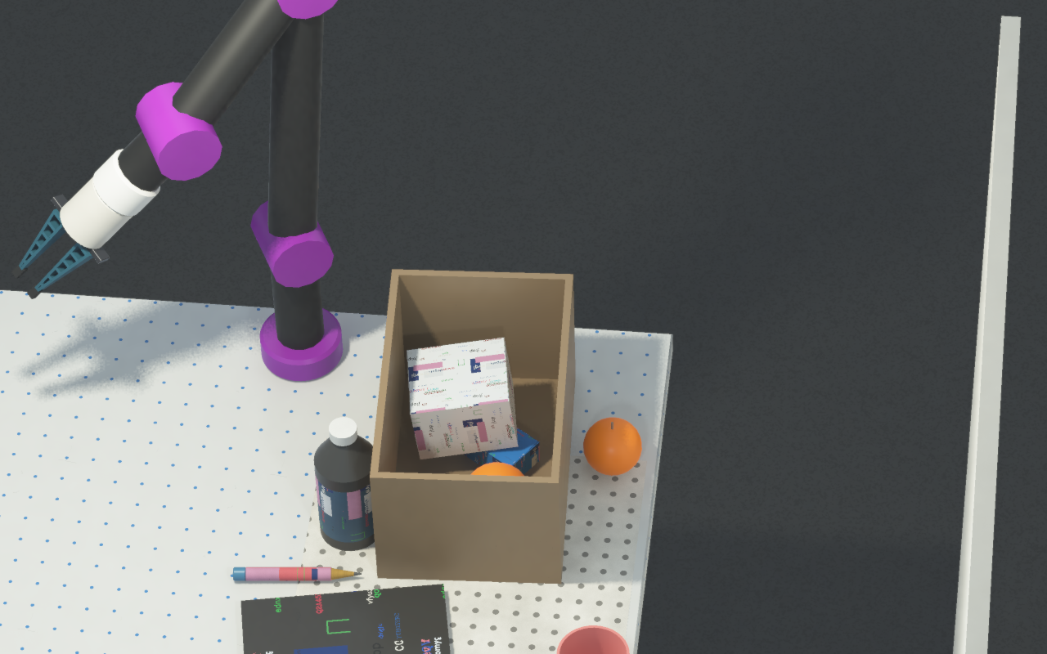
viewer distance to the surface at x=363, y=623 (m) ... 4.81
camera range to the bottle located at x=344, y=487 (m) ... 4.81
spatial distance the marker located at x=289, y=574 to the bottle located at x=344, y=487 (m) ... 0.12
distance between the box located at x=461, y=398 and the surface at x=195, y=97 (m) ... 0.47
